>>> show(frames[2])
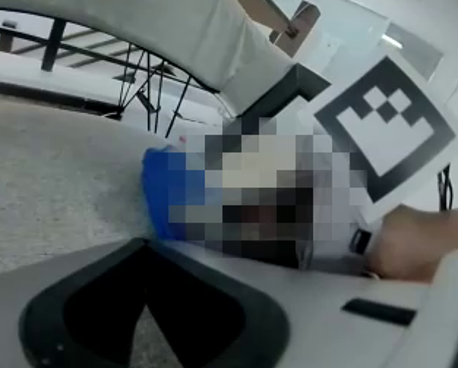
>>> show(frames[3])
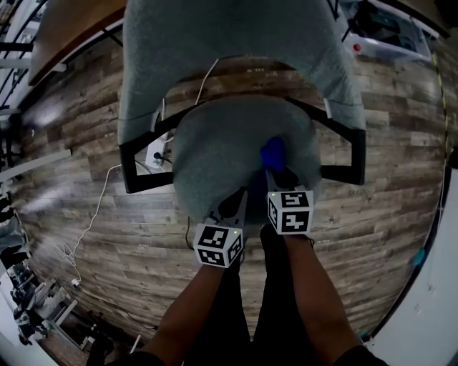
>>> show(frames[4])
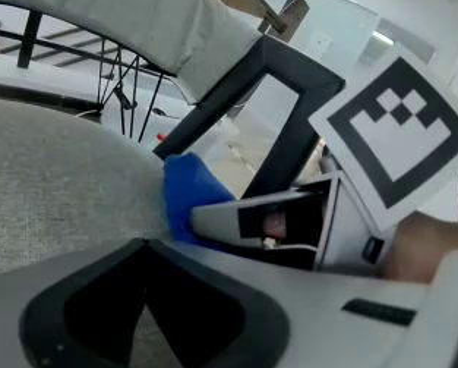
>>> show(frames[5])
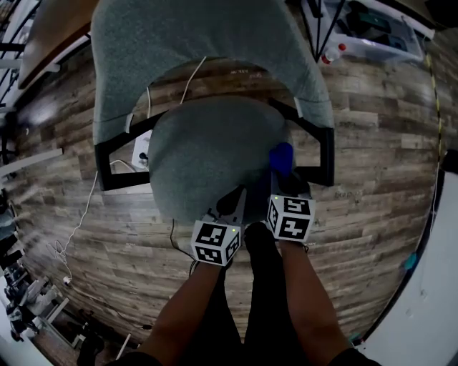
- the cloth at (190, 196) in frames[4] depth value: 19.4 centimeters
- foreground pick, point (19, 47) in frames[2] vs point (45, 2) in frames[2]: Point (45, 2) in frames[2]
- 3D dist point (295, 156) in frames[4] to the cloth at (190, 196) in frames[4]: 10.8 centimeters
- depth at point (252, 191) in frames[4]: 24.7 centimeters
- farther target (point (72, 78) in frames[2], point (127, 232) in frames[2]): Point (72, 78) in frames[2]
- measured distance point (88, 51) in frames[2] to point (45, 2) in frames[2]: 86.0 centimeters
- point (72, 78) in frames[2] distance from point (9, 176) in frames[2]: 103.4 centimeters
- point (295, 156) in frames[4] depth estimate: 22.5 centimeters
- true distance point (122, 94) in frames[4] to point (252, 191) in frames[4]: 75.7 centimeters
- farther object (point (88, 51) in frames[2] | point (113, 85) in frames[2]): Point (113, 85) in frames[2]
